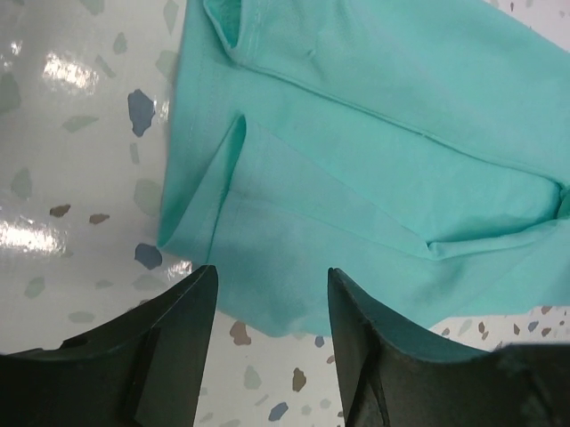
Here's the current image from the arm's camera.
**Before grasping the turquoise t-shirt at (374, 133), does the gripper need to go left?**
No.

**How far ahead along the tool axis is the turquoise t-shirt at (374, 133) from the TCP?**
115 millimetres.

